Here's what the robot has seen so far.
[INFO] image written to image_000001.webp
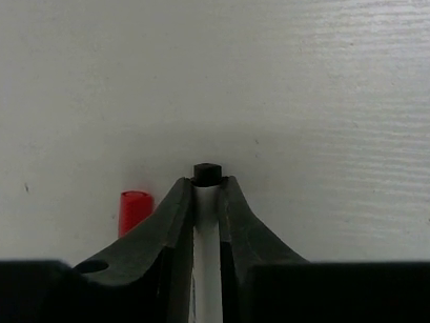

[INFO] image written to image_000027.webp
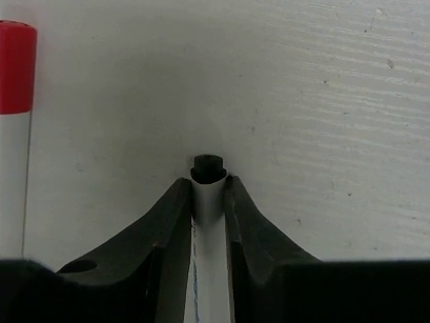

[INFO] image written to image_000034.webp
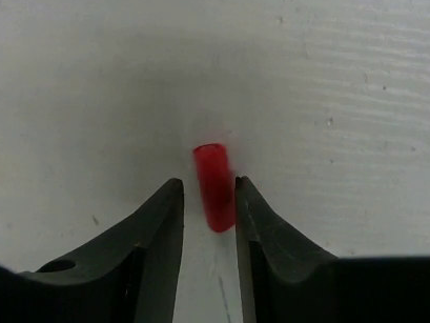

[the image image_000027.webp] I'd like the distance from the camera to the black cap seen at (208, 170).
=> 14.3 cm
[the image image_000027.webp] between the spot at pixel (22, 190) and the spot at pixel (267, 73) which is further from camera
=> the spot at pixel (22, 190)
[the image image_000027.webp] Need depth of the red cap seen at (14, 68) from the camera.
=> 13.8 cm
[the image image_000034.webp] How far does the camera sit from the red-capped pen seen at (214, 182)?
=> 15.3 cm
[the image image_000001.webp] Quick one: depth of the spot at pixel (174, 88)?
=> 15.2 cm
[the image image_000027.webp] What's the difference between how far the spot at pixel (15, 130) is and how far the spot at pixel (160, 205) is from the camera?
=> 3.7 cm
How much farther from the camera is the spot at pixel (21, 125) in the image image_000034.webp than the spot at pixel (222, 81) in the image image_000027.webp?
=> 2.3 cm
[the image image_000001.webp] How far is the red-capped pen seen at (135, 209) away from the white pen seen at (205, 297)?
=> 4.2 cm
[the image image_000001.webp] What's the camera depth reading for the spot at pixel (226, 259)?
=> 8.4 cm
